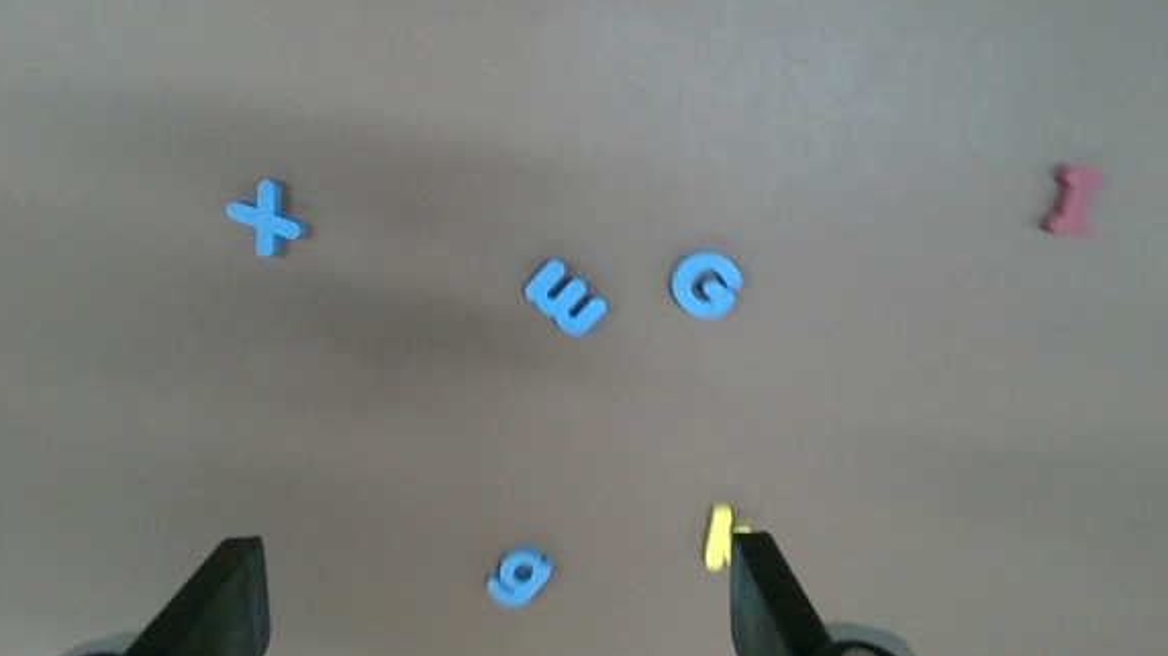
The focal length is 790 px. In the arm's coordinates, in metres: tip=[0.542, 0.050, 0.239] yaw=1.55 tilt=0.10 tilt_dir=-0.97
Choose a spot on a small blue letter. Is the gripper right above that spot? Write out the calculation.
Small blue letter: at (707, 280)
Going straight down, the gripper lands at: (561, 302)
Offset right in the image ~ 0.070 m
Offset up in the image ~ 0.010 m
Image right, in the arm's axes = (cos(yaw), sin(yaw)) = (cos(1.55), sin(1.55)) = (0.021, 1.000)
Image up, in the arm's axes = (-sin(yaw), cos(yaw)) = (-1.000, 0.021)
Move = offset right * image right + offset up * image up = 0.070 * (0.021, 1.000) + 0.010 * (-1.000, 0.021) = (-0.009, 0.070) m
New position = tip + move = (0.542, 0.050) + (-0.009, 0.070) = (0.533, 0.120) m
Length of the move = sqrt((-0.009)**2 + 0.070**2) = 0.071 m
Lined up (within 0.02 m)? 0.071 >= 0.02, so no
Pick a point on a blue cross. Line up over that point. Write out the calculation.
Blue cross: at (264, 215)
Going straight down, the gripper lands at: (561, 302)
Offset right in the image ~ -0.144 m
Offset up in the image ~ 0.043 m
Image right, in the arm's axes = (cos(yaw), sin(yaw)) = (cos(1.55), sin(1.55)) = (0.021, 1.000)
Image up, in the arm's axes = (-sin(yaw), cos(yaw)) = (-1.000, 0.021)
Move = offset right * image right + offset up * image up = -0.144 * (0.021, 1.000) + 0.043 * (-1.000, 0.021) = (-0.046, -0.143) m
New position = tip + move = (0.542, 0.050) + (-0.046, -0.143) = (0.496, -0.093) m
Length of the move = sqrt((-0.046)**2 + (-0.143)**2) = 0.150 m
Lined up before the move (within 0.02 m)? 0.150 >= 0.02, so no
